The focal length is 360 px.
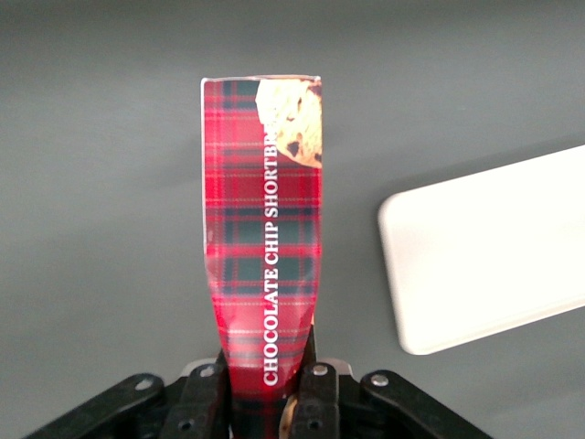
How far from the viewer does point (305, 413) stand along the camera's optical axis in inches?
3.47

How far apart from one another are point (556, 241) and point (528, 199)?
90 millimetres

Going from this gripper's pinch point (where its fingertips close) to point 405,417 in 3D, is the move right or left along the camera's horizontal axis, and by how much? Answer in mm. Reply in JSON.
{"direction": "right", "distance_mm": 41}

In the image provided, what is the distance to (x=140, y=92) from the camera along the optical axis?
42.1 cm

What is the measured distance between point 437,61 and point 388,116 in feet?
0.322

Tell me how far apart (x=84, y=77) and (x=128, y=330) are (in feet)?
1.052

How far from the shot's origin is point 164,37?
0.413 meters

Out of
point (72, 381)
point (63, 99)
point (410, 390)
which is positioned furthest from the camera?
point (72, 381)

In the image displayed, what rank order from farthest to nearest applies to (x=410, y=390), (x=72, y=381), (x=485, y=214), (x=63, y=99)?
(x=485, y=214), (x=72, y=381), (x=63, y=99), (x=410, y=390)

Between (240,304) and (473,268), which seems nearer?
(240,304)

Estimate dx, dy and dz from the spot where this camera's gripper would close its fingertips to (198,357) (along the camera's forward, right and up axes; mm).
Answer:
(334, -123, -134)

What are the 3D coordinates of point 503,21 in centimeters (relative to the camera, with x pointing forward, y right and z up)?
(48.1, 28.4, 27.7)

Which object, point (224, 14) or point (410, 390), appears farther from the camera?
point (224, 14)

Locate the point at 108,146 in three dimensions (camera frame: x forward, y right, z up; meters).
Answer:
(0.426, -0.226, 0.094)

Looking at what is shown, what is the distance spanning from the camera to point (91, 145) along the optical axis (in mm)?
423

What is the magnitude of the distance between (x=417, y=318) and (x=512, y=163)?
275 millimetres

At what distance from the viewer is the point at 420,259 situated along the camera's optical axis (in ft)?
1.745

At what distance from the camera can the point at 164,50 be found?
0.416 m

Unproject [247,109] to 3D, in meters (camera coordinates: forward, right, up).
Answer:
(0.109, -0.015, 0.035)

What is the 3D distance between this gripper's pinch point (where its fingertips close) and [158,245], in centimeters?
33.9

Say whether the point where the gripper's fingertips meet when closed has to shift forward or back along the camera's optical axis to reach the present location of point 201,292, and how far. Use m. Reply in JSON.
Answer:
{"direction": "forward", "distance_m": 0.316}

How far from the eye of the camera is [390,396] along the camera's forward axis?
100 millimetres

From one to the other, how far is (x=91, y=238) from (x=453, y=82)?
52.3 centimetres

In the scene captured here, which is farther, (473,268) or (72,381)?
(473,268)

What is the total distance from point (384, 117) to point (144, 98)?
307 mm

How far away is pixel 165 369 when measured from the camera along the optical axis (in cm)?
49.4

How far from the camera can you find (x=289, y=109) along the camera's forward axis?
0.108m
